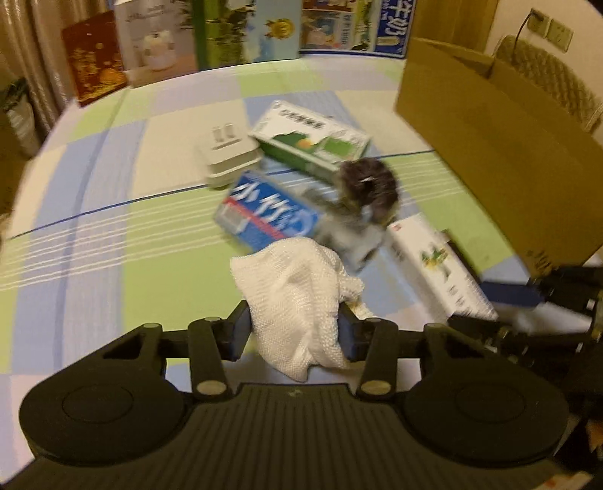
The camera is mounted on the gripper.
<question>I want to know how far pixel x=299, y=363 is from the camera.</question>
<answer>The camera is 14cm from pixel x=299, y=363.</answer>
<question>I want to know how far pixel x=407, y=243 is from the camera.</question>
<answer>The camera is 21cm from pixel x=407, y=243.</answer>
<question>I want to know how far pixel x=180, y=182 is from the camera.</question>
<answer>The camera is 27cm from pixel x=180, y=182.</answer>
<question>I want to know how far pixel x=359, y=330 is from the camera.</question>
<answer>The camera is 11cm from pixel x=359, y=330.</answer>
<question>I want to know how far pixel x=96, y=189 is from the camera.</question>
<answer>The camera is 26cm from pixel x=96, y=189.</answer>
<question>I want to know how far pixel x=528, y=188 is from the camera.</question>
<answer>The camera is 20cm from pixel x=528, y=188.</answer>
